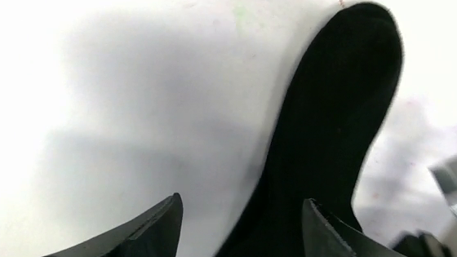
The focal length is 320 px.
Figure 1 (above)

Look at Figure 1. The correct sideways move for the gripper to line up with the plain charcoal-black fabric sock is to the right.
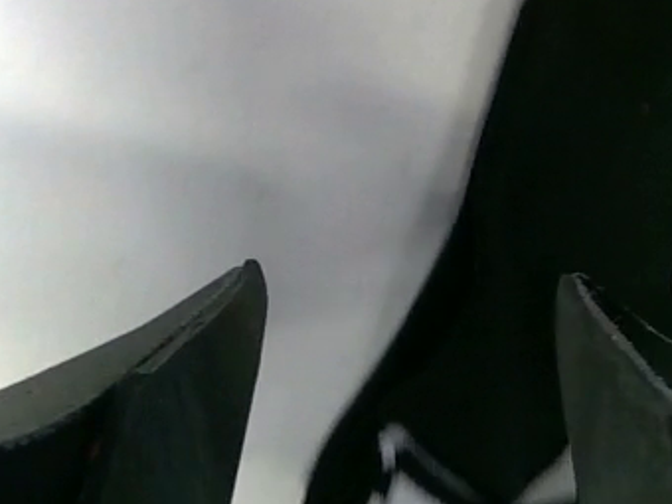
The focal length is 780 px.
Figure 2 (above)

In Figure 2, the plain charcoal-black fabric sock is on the right.
